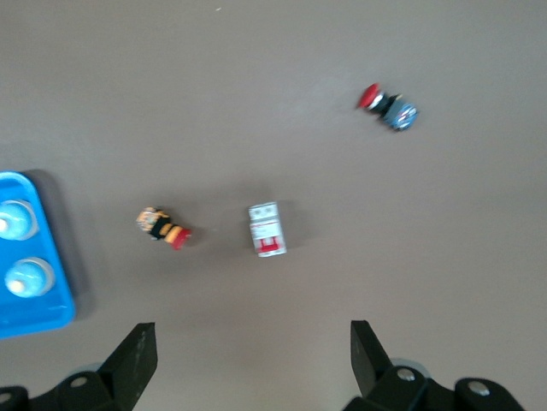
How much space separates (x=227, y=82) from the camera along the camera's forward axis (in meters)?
0.493

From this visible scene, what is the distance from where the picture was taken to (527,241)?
538 millimetres

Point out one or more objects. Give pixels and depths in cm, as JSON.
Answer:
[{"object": "bells", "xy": [15, 220], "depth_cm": 50.1}]

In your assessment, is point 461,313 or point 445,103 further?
point 461,313

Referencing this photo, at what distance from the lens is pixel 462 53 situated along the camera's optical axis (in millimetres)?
481

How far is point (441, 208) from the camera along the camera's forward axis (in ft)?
1.732

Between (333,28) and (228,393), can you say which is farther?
(228,393)

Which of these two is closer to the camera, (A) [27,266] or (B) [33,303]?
(A) [27,266]

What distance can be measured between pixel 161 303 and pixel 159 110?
1.052 ft

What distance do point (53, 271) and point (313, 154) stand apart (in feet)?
1.487

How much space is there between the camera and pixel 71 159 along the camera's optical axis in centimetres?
51.9

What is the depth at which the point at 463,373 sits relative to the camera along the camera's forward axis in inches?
23.25

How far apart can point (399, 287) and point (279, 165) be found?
0.287 meters

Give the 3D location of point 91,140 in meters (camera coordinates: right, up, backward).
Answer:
(-0.288, 0.103, -0.512)

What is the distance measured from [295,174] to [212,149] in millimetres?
134

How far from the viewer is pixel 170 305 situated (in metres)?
0.567

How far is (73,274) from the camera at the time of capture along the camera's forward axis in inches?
21.99

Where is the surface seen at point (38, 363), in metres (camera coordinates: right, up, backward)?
(-0.429, -0.284, -0.594)
